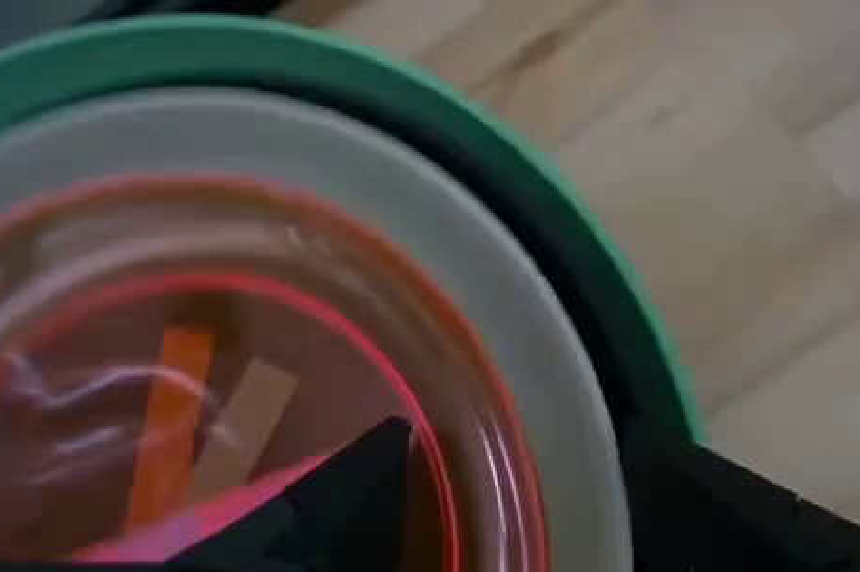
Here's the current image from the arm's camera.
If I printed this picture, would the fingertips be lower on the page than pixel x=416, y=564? no
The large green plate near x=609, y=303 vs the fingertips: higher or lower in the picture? higher
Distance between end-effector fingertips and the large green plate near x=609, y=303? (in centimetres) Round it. 4 cm
